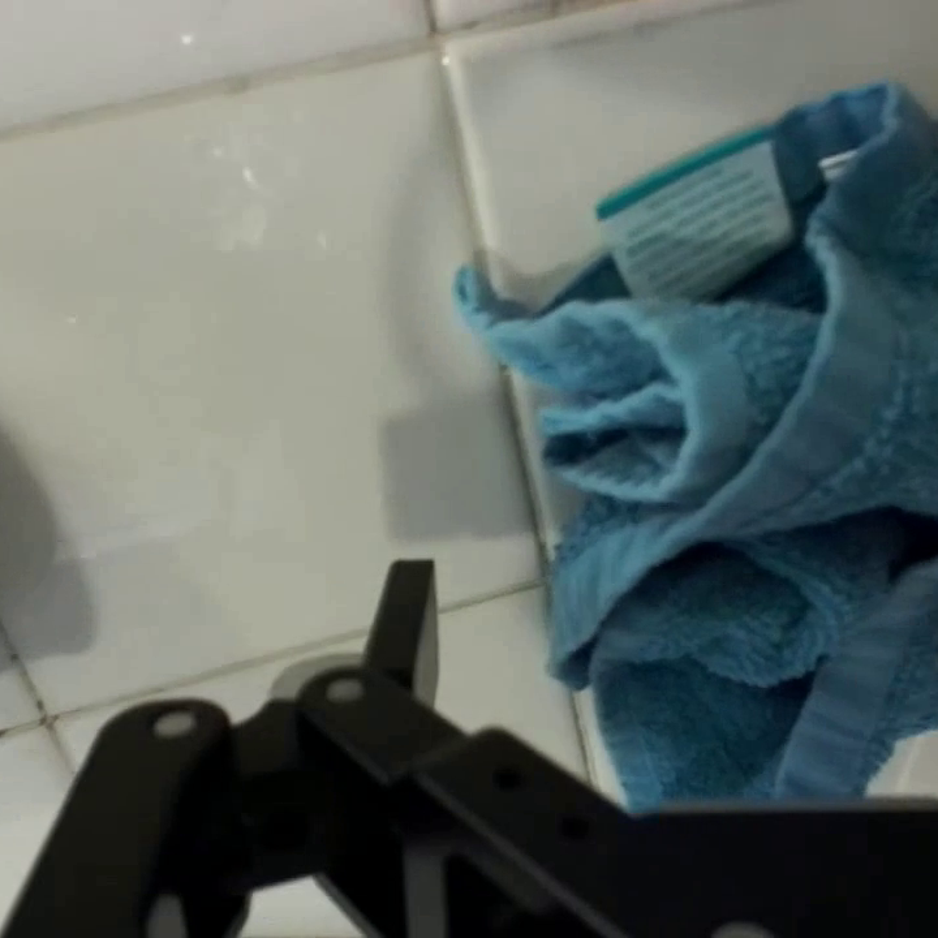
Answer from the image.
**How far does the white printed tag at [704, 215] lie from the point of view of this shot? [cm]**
17.5

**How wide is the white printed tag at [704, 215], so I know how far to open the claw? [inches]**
1.3

